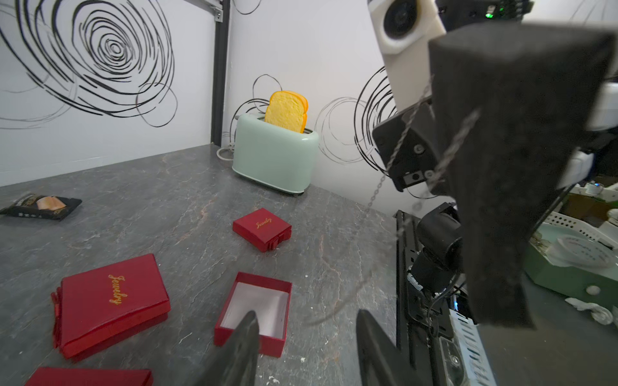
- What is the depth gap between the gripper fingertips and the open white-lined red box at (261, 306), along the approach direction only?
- Roughly 147 mm.
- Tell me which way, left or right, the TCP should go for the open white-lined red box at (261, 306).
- Left.
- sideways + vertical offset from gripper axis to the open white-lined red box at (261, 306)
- Left 65 mm, then down 186 mm.
